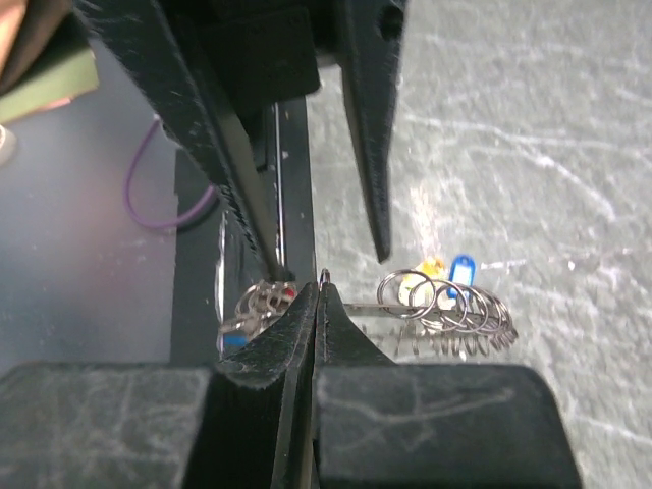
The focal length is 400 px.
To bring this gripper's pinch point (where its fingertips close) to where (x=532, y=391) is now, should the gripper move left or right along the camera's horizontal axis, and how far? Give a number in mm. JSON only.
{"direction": "right", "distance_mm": 22}

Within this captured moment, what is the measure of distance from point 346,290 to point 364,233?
0.07 metres

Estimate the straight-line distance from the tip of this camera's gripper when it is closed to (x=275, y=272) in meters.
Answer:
0.02

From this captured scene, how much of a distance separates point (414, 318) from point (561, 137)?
0.883 ft

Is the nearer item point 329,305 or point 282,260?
point 329,305

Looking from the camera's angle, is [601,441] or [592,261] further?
[592,261]

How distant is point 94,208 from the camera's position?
485 mm

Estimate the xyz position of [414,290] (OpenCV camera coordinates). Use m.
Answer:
(0.080, 0.048, 0.397)

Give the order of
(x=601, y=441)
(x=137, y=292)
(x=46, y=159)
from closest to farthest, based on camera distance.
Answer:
1. (x=601, y=441)
2. (x=137, y=292)
3. (x=46, y=159)

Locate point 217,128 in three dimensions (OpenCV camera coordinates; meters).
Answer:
(-0.036, -0.035, 0.123)

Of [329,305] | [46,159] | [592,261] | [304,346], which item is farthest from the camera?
[46,159]

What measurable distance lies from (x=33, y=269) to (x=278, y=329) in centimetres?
49.8

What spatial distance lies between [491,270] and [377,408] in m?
0.40

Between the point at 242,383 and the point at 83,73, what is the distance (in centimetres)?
68.5

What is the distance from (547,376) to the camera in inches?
14.14

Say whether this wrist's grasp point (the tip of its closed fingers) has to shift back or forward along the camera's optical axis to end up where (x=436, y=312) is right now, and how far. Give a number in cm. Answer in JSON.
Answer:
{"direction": "forward", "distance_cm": 24.1}

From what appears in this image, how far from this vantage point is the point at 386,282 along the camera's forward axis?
40.8 cm

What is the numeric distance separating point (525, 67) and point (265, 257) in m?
0.48

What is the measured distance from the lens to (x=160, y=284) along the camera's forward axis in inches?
17.15

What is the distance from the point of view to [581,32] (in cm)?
49.9

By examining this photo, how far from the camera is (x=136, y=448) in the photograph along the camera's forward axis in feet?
0.10

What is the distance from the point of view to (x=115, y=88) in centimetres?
55.5

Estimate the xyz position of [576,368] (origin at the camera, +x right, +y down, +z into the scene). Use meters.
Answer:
(0.220, 0.114, 0.359)

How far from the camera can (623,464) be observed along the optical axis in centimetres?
32.8

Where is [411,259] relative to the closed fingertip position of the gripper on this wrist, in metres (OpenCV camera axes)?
(0.086, -0.001, 0.267)

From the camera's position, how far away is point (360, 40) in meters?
0.11

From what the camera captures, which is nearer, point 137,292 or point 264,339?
point 264,339
